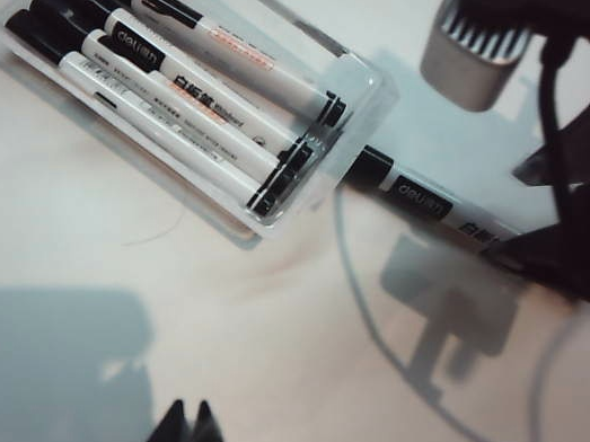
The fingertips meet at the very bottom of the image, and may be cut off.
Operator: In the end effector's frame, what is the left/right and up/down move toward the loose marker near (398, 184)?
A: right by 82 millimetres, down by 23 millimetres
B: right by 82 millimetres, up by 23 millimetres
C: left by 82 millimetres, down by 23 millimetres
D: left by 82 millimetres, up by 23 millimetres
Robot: A
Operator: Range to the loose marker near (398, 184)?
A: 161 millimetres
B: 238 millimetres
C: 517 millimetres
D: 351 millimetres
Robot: B
